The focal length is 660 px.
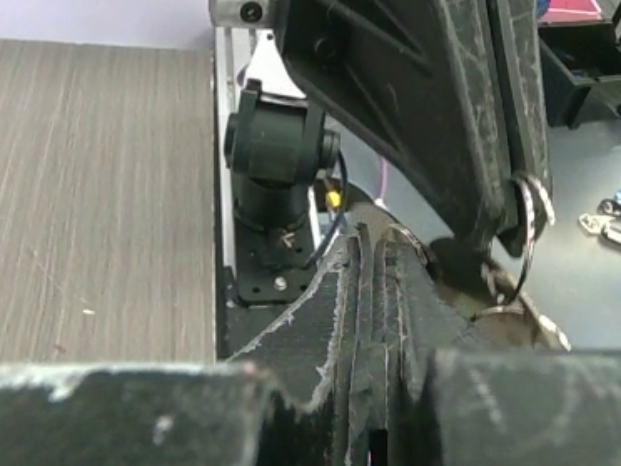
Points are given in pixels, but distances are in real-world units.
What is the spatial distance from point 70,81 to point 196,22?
0.549 feet

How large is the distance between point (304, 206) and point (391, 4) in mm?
463

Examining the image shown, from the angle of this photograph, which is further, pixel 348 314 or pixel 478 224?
pixel 478 224

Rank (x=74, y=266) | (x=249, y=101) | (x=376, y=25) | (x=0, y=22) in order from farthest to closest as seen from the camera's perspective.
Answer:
1. (x=0, y=22)
2. (x=74, y=266)
3. (x=249, y=101)
4. (x=376, y=25)

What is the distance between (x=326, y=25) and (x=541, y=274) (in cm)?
51.8

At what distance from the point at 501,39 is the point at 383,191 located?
0.55 metres

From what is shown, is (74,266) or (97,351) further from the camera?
(74,266)

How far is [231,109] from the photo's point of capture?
713 mm

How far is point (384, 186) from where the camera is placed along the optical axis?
26.18 inches

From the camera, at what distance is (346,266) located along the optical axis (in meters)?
0.12

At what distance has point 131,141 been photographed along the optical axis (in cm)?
66.8

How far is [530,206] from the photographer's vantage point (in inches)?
4.57

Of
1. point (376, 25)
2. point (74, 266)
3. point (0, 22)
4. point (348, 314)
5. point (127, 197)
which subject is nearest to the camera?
point (348, 314)

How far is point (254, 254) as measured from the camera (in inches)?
23.05

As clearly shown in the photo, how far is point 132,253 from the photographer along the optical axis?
22.95 inches

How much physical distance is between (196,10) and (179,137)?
0.20m

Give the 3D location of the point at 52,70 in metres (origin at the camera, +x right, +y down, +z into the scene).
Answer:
(-0.272, -0.173, 0.717)

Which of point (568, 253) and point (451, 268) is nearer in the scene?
point (451, 268)

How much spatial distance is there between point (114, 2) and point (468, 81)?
72.8 centimetres

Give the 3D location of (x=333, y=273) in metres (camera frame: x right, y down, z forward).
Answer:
(0.004, 0.007, 0.114)

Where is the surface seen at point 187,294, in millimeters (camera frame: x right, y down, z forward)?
(-99, 50, 562)

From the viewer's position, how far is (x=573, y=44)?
788mm

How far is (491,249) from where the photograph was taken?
12.2cm
